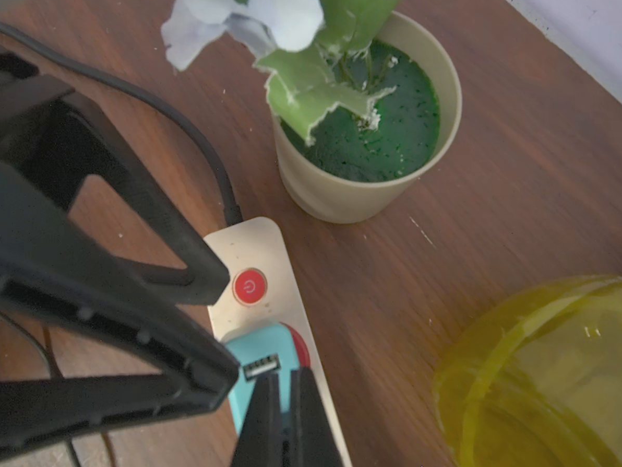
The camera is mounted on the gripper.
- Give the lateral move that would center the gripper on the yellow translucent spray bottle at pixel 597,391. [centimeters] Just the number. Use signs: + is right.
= 10.8
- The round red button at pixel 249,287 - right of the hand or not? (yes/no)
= No
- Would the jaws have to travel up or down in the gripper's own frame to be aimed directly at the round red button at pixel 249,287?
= down
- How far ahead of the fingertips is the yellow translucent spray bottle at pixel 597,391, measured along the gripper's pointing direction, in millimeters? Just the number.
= 14
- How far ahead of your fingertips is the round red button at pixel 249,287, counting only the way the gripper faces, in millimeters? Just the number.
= 77
